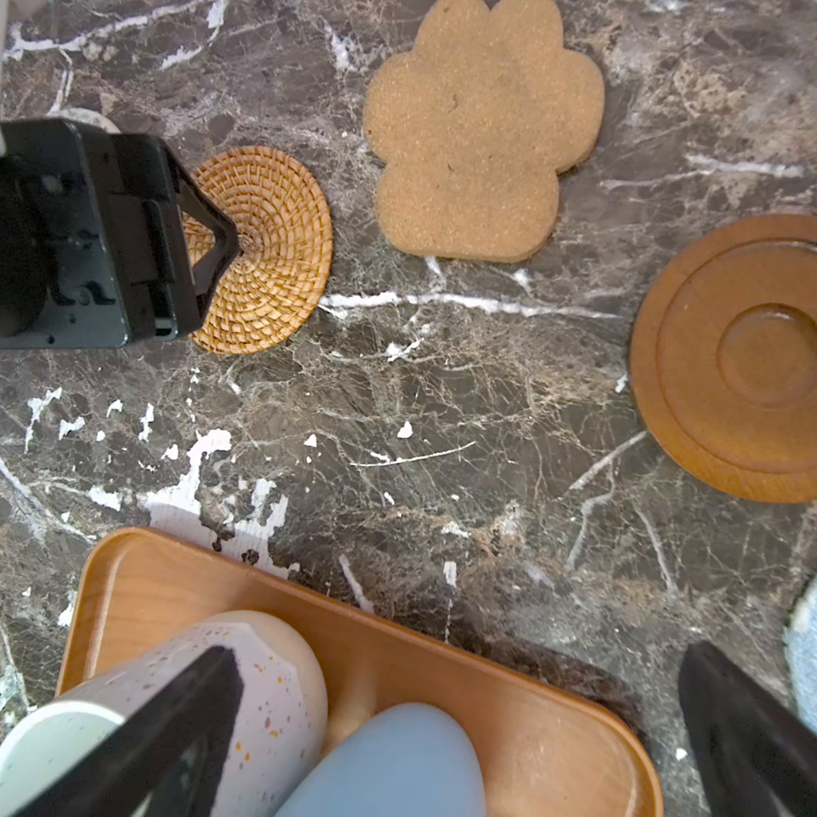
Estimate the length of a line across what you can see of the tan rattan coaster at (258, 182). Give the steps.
Actual span ≈ 10.4 cm
Edges: (261, 349), (264, 146)
Span in pixels = √((264 - 261)² + (349 - 146)²) = 203 px
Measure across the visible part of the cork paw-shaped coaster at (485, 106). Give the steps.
Actual span ≈ 11.4 cm
Edges: (365, 131), (598, 131)
Span in pixels = 598 - 365 = 233 px
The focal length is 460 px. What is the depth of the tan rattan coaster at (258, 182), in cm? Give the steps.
Depth = focal length · actual span / span in pixels = 460 · 10.4 / 203 = 23.6 cm
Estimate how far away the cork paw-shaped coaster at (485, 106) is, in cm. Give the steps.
Depth = focal length · actual span / span in pixels = 460 · 11.4 / 233 = 22.5 cm
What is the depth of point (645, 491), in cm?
20.4
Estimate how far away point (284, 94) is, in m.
0.252
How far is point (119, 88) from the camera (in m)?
0.277
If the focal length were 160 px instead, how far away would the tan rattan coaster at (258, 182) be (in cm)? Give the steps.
Depth = focal length · actual span / span in pixels = 160 · 10.4 / 203 = 8.2 cm
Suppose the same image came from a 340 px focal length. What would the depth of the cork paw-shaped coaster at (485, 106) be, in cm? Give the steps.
Depth = focal length · actual span / span in pixels = 340 · 11.4 / 233 = 16.6 cm
